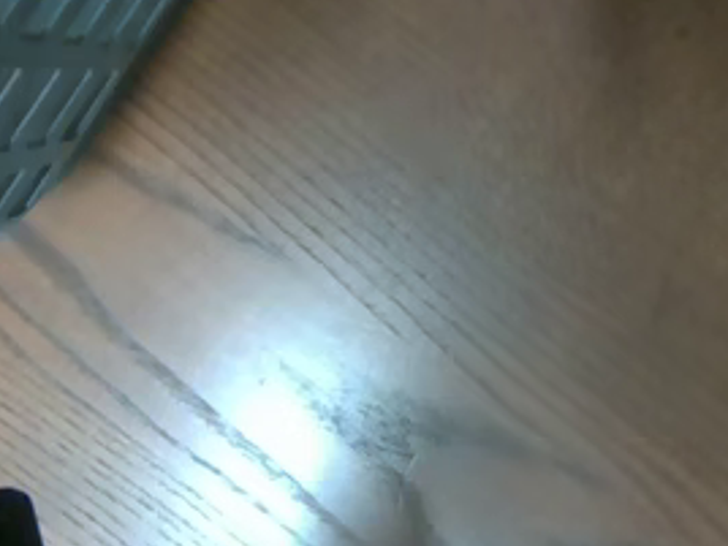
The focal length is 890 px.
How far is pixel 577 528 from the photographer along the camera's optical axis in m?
0.334

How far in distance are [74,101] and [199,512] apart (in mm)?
164

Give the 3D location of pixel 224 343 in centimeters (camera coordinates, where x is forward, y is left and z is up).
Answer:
(34.6, 5.2, -2.7)

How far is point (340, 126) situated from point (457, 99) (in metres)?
0.044

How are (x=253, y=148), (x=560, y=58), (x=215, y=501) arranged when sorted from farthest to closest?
1. (x=215, y=501)
2. (x=253, y=148)
3. (x=560, y=58)

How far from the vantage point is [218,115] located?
13.15 inches

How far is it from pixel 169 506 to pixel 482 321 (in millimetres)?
144

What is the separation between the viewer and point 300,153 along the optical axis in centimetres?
33.1

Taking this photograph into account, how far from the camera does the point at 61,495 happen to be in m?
0.367

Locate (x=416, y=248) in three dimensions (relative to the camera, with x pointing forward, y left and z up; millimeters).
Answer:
(328, -20, 9)

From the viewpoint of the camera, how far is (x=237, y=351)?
34.6cm

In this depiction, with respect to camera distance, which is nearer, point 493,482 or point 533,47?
point 533,47

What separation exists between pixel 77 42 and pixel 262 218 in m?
0.098

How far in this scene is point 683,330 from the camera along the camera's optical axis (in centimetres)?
31.6

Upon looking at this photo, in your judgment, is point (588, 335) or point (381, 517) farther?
point (381, 517)

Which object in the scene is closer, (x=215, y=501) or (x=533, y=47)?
(x=533, y=47)

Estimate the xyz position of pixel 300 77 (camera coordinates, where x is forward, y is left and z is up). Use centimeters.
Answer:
(32.7, 2.3, 7.2)

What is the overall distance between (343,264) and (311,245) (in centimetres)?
1.4

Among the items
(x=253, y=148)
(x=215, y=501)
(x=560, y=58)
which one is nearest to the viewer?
(x=560, y=58)

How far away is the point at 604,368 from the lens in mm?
323

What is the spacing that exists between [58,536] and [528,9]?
275 millimetres

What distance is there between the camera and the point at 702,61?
0.301 metres

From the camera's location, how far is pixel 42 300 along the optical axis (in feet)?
1.170
